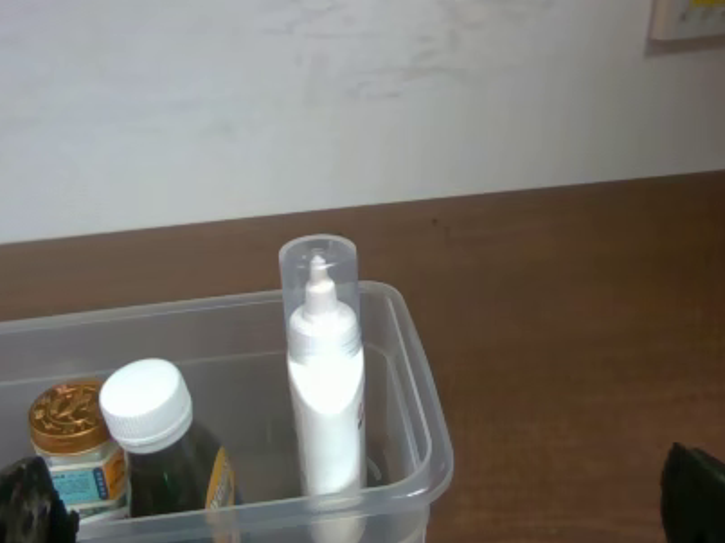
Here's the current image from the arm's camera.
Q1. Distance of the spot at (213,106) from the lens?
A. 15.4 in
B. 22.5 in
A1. B.

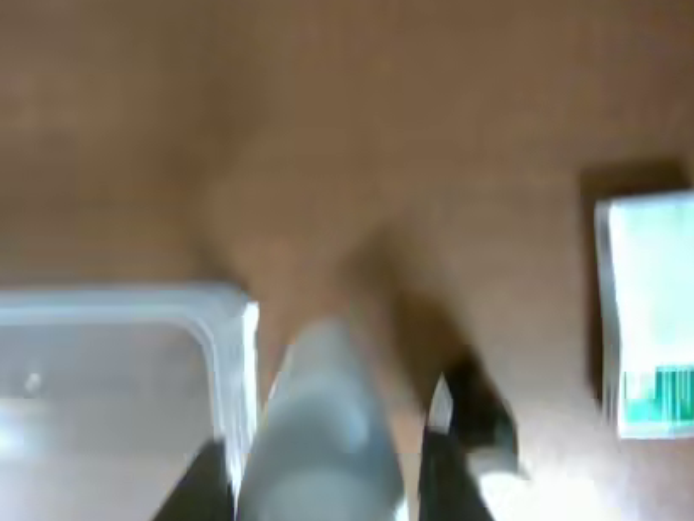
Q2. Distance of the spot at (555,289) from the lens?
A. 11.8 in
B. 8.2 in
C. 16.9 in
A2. A.

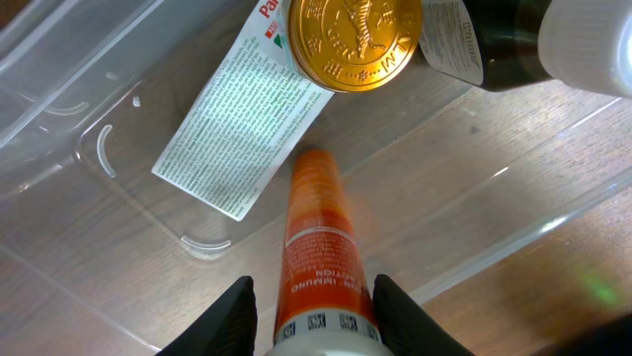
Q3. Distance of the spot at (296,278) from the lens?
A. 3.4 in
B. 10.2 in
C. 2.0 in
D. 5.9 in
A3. A.

